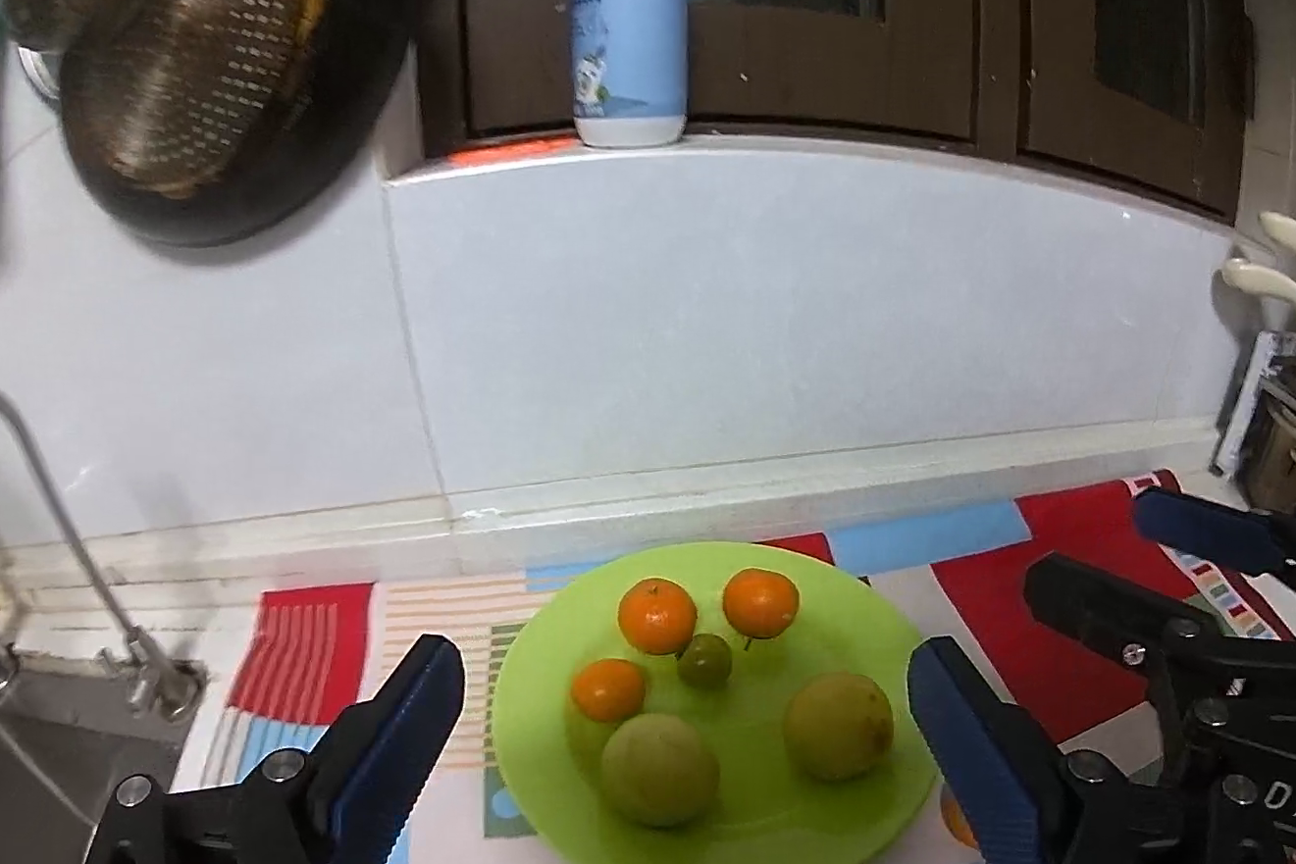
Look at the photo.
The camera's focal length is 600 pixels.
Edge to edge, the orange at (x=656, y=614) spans 4.1 centimeters.
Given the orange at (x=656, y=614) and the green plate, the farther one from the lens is the orange.
